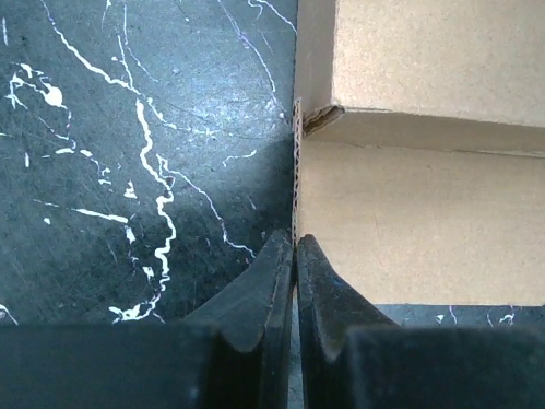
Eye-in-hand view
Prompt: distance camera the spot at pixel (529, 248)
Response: 180 millimetres.

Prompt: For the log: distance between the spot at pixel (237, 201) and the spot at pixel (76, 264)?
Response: Somewhere around 60 millimetres.

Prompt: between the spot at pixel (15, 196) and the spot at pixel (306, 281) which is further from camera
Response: It's the spot at pixel (15, 196).

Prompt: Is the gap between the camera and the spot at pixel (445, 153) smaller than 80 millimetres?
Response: No.

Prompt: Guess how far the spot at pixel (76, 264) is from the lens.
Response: Looks like 170 millimetres.

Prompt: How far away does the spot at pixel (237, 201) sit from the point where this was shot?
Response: Looks like 176 millimetres.

